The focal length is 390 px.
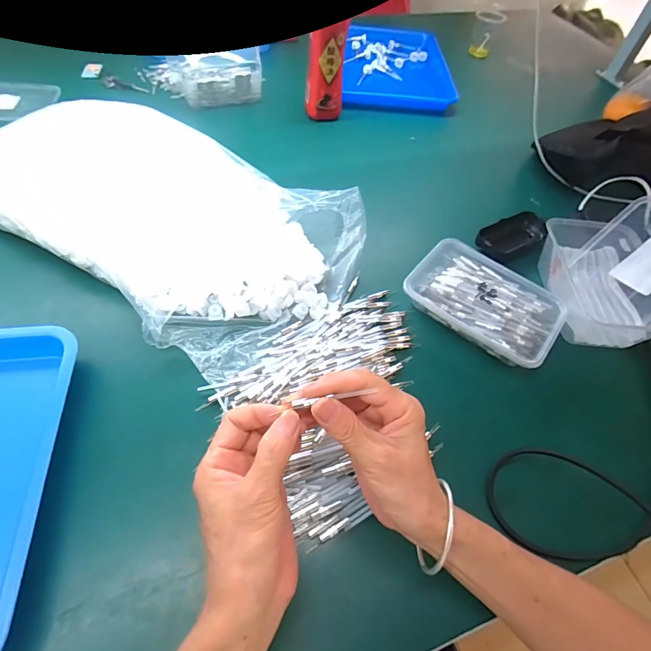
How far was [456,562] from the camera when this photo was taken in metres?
0.272

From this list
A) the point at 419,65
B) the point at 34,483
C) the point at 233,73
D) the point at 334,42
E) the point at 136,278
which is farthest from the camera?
the point at 419,65

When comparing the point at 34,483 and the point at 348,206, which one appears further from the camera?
the point at 348,206

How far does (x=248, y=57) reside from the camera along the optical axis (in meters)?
0.712

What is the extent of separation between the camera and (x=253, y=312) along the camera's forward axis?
446mm

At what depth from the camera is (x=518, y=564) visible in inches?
10.63

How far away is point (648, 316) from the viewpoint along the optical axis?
1.494ft

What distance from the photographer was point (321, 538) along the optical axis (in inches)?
12.74

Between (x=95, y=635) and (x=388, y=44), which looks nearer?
(x=95, y=635)

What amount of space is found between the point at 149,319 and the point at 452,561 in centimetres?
34.4

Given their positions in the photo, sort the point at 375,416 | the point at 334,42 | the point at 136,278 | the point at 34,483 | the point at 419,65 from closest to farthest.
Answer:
1. the point at 375,416
2. the point at 34,483
3. the point at 136,278
4. the point at 334,42
5. the point at 419,65

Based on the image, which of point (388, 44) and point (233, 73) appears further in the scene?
point (388, 44)

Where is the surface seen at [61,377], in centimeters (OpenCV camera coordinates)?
(-24.9, 4.9, 36.7)

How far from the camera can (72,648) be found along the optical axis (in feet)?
0.914

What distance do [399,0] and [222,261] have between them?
88.20 inches

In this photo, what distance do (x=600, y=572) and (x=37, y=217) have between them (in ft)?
4.711

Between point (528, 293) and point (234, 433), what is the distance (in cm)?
38.6

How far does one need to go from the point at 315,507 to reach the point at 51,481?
0.216 metres

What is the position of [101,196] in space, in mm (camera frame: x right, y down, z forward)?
(-276, -159, 481)

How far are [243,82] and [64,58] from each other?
15.46 inches

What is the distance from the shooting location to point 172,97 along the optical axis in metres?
0.737

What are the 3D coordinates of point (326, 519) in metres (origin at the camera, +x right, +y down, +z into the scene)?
(0.001, 0.165, 0.332)

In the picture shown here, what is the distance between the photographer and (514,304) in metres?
0.458
